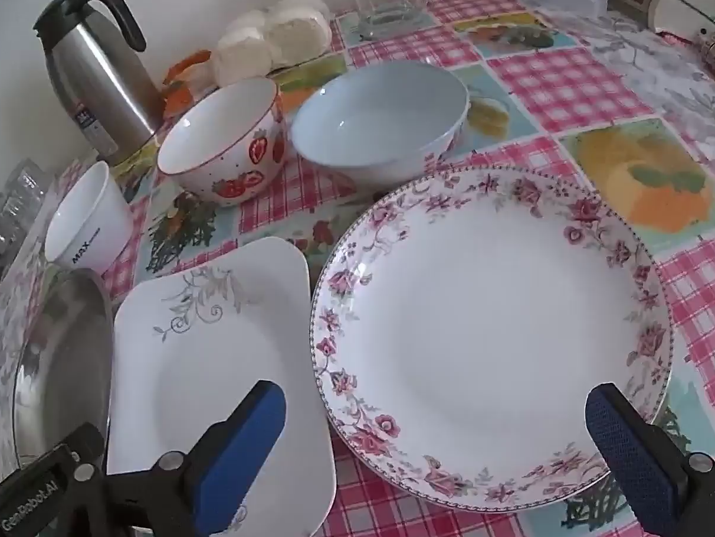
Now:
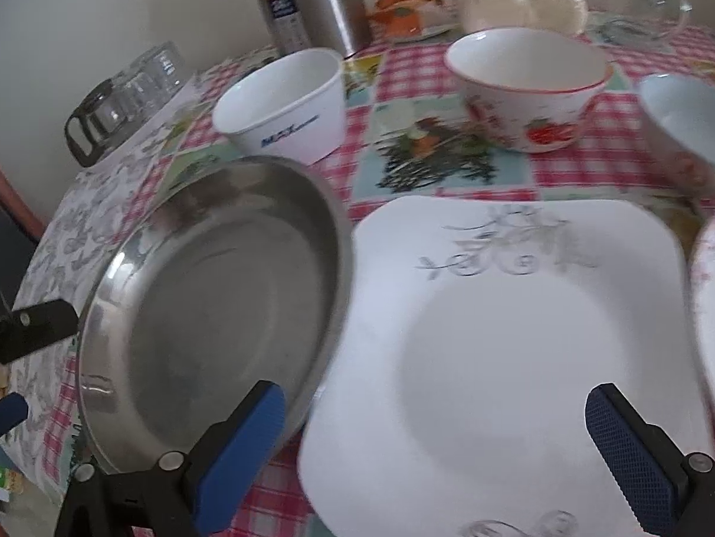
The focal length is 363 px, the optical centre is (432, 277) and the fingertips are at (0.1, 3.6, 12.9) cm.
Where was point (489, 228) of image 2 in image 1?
[187, 292]
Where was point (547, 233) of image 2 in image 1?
[222, 283]
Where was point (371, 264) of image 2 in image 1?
[128, 341]
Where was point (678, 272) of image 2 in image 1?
[308, 287]
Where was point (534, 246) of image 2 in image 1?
[218, 296]
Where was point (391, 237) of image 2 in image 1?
[135, 317]
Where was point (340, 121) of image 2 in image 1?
[122, 220]
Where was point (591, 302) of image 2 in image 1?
[259, 332]
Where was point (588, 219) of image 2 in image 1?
[247, 263]
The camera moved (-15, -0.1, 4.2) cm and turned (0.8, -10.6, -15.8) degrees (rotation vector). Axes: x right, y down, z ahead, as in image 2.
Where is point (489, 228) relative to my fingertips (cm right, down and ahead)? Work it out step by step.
In image 1: (187, 292)
Lens distortion: too large to triangulate
Depth ≈ 18.7 cm
Right of the camera = (x - centre x) × depth / focal length = (489 - 432) × 18.7 / 363 = 2.9 cm
Down from the camera = (y - centre y) × depth / focal length = (228 - 277) × 18.7 / 363 = -2.5 cm
From the fingertips = (right, down, depth) - fingertips = (2.9, -2.5, 18.7) - (0.1, 3.6, 12.9) = (2.8, -6.1, 5.8) cm
If I closed now, would that point be between the fingertips? no
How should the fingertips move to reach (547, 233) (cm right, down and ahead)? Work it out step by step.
In image 1: (222, 283)
Lens distortion: too large to triangulate
Depth ≈ 18.2 cm
Right of the camera ≈ 6.0 cm
Down from the camera ≈ -2.3 cm
From the fingertips = (right, down, depth) - fingertips = (6.0, -2.3, 18.2) - (0.1, 3.6, 12.9) = (5.9, -5.9, 5.3) cm
If I closed now, would that point be between the fingertips? no
